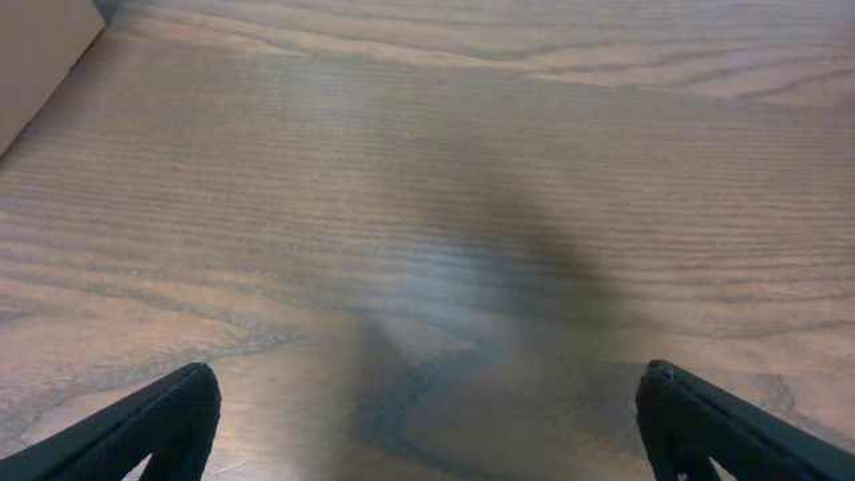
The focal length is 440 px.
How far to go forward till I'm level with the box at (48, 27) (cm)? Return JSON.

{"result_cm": 18.2}

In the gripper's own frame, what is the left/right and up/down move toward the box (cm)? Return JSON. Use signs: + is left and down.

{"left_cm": 20.1, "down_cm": -7.8}

